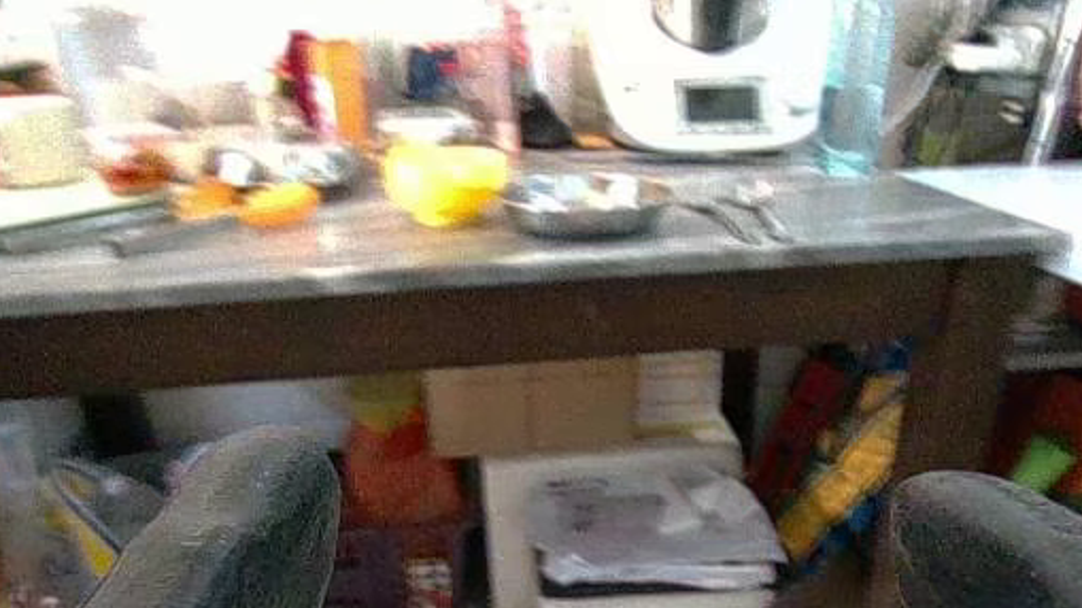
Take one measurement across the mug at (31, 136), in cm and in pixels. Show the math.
Physical size ≈ 9.3 cm
Opposite edges: (26, 95), (37, 186)
Apparent size = sqrt((37 - 26)^2 + (186 - 95)^2) = 92 px
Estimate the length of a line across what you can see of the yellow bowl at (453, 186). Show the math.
Physical size ≈ 10.8 cm
Opposite edges: (385, 186), (504, 186)
Apparent size = 504 - 385 = 119 px
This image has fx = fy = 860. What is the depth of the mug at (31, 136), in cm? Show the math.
Depth = focal length * physical size / apparent size = 860 * 9.3 / 92 = 86.9 cm
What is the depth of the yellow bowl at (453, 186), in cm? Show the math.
Depth = focal length * physical size / apparent size = 860 * 10.8 / 119 = 78.1 cm
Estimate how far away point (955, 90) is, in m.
1.160
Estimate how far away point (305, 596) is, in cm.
9.0
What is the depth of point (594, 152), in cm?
114.0
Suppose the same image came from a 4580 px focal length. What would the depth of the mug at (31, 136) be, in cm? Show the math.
Depth = focal length * physical size / apparent size = 4580 * 9.3 / 92 = 463.0 cm
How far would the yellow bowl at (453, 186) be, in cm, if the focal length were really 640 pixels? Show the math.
Depth = focal length * physical size / apparent size = 640 * 10.8 / 119 = 58.1 cm
